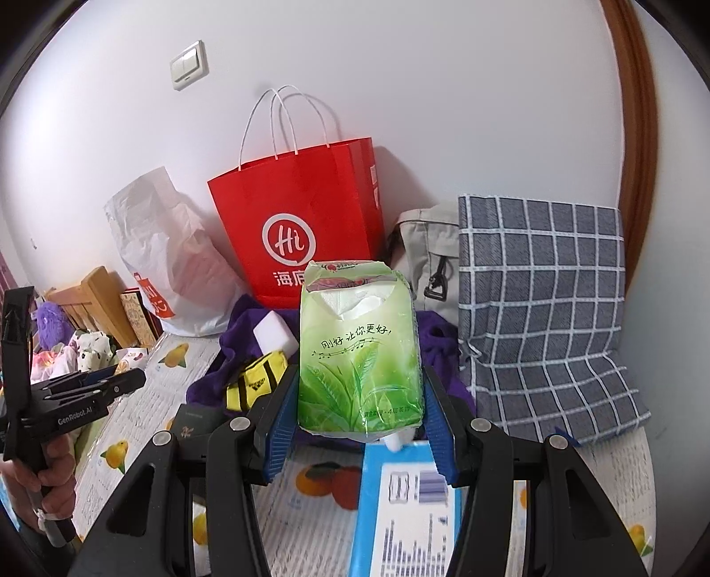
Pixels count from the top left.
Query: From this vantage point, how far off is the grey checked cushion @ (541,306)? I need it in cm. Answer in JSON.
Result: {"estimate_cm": 28.6}
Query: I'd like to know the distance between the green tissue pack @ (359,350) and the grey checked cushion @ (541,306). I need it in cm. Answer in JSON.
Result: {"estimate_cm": 28.7}
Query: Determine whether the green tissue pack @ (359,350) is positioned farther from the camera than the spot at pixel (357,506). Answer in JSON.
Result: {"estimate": false}
